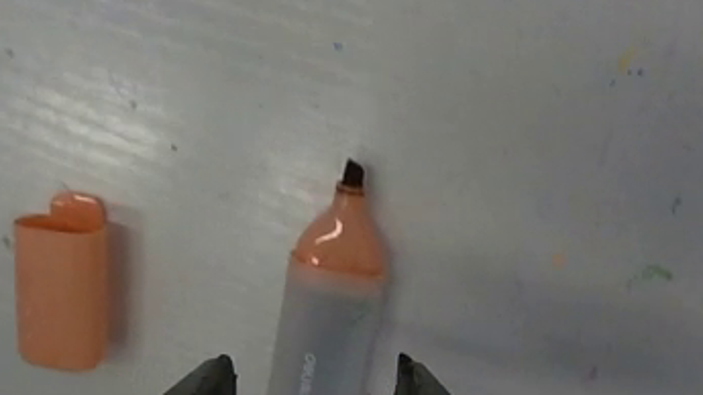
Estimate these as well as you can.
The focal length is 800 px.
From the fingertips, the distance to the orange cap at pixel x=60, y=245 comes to 8.6 centimeters.
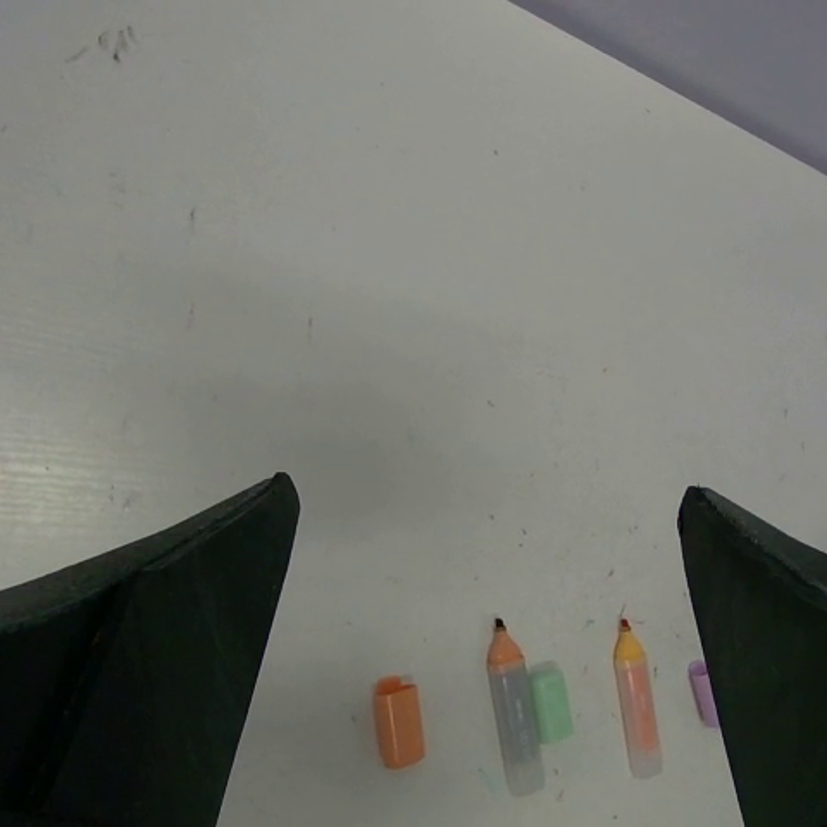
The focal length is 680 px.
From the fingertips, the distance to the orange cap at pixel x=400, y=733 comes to 26.7 centimeters.
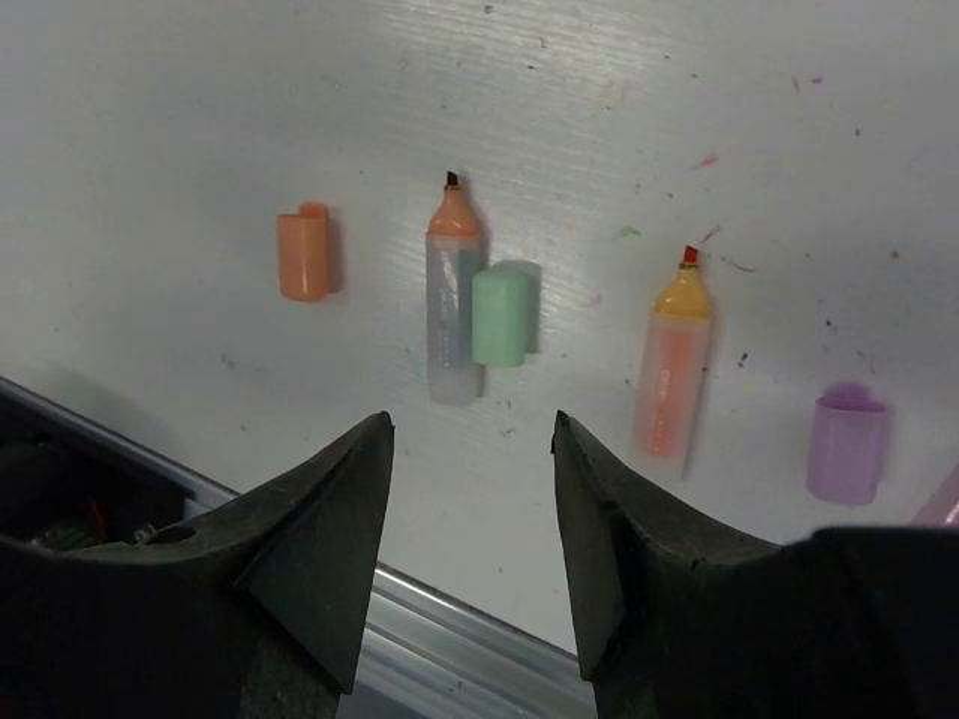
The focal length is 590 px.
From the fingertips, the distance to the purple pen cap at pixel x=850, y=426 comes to 15.2 centimeters.
